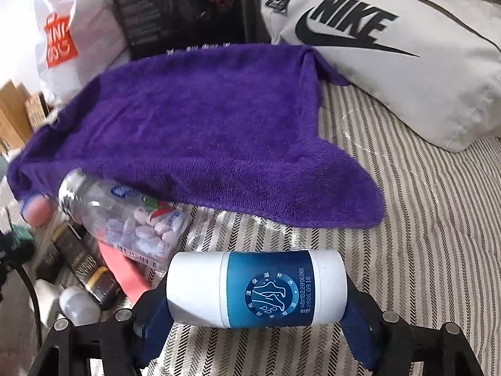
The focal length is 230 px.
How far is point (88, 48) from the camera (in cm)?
23.6
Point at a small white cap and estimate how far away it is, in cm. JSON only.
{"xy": [195, 274], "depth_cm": 9.0}
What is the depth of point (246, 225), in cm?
14.3
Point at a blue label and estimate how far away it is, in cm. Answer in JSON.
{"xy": [270, 288], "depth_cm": 8.5}
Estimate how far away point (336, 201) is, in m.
0.126
